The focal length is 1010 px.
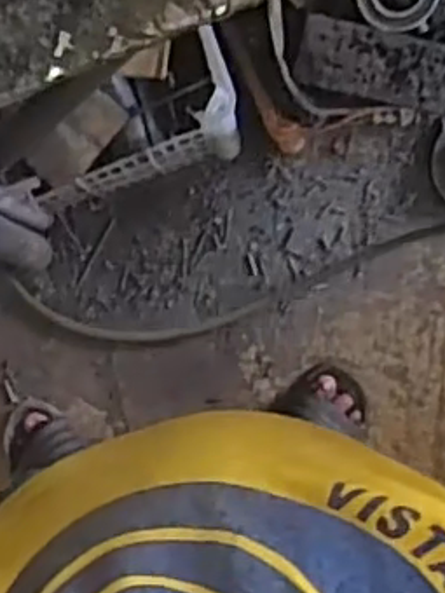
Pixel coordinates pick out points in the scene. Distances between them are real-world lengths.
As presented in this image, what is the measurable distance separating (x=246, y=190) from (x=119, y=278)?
19.8 centimetres

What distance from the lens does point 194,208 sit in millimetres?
1302

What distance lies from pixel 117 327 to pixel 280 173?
0.938ft

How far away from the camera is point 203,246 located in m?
1.303

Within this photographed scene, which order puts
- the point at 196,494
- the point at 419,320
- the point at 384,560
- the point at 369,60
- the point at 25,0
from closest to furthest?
1. the point at 384,560
2. the point at 196,494
3. the point at 25,0
4. the point at 369,60
5. the point at 419,320

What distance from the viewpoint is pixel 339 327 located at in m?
1.309

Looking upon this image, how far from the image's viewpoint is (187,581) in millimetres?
291

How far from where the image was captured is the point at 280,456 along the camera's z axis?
351 millimetres

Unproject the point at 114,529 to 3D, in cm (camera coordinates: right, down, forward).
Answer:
(-3.5, 7.5, 31.8)

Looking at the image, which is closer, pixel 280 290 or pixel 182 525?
pixel 182 525

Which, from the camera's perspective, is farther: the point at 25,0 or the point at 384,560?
the point at 25,0

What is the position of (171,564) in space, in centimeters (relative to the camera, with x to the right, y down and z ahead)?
(-1.5, 8.1, 29.8)

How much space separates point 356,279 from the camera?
1.301 m

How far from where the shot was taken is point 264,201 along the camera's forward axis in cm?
129.4

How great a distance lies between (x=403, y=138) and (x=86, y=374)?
19.80 inches

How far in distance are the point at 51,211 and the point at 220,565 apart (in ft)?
3.390

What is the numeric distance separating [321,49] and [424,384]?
17.44 inches

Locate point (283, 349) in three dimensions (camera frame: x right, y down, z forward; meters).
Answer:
(0.078, 0.070, 1.306)

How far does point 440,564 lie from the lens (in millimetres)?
293

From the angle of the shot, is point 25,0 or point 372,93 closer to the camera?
point 25,0

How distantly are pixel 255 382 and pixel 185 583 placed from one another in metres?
1.015

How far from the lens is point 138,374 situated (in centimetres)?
131.6

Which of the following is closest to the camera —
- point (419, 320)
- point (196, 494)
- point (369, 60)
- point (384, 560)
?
point (384, 560)
